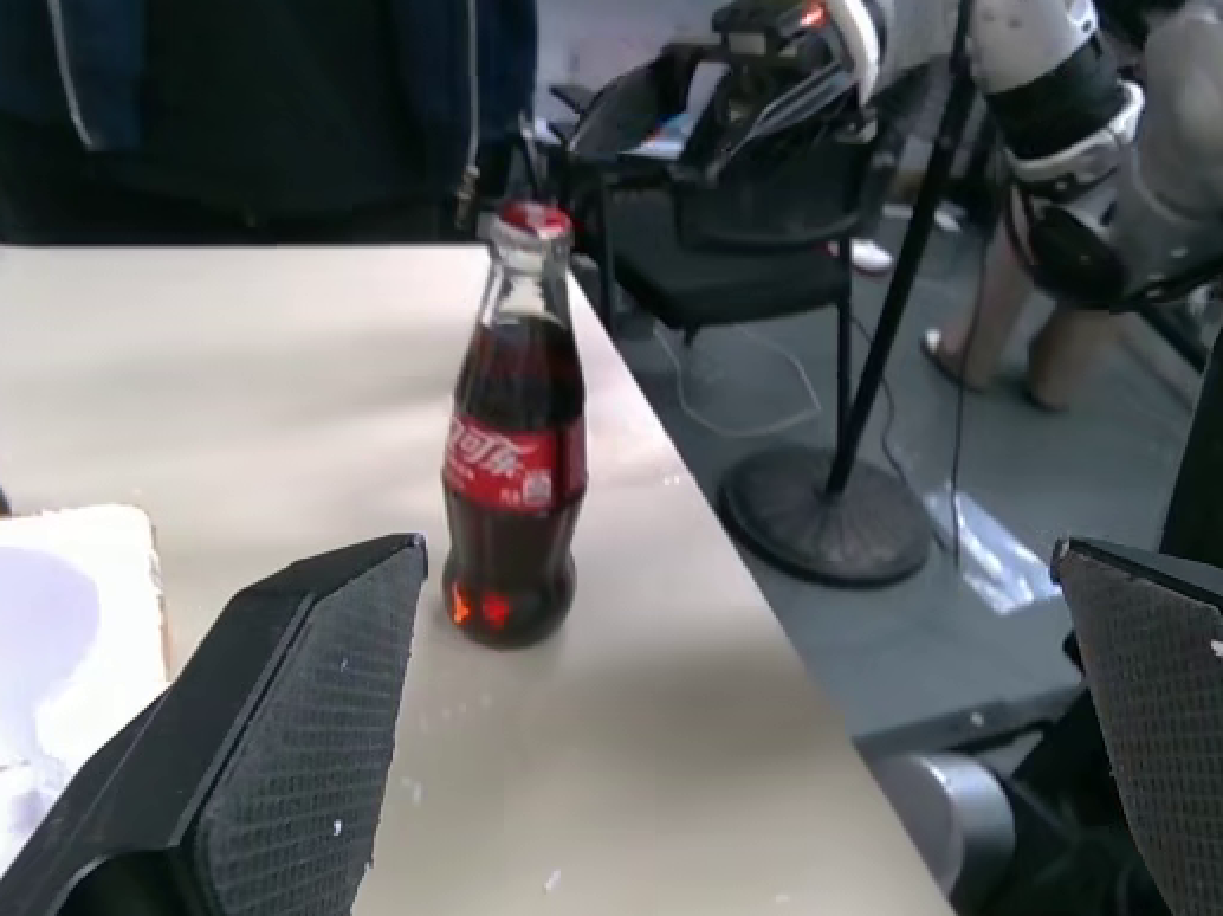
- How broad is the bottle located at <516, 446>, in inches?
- 1.9 inches
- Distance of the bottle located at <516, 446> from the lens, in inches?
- 13.4 inches
